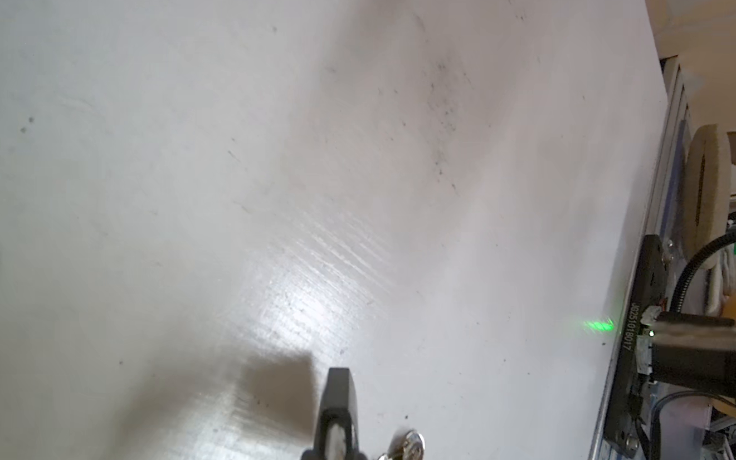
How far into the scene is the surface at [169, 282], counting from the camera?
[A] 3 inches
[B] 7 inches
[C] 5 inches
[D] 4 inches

[D]

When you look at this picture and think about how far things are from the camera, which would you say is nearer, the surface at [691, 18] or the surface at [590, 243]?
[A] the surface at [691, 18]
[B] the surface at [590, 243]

[B]

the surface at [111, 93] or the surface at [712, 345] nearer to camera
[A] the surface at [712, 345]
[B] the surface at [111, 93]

[B]

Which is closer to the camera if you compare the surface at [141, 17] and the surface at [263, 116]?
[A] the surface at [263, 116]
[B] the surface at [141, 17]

[B]

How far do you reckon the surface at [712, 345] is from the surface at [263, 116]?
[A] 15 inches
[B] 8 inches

[A]

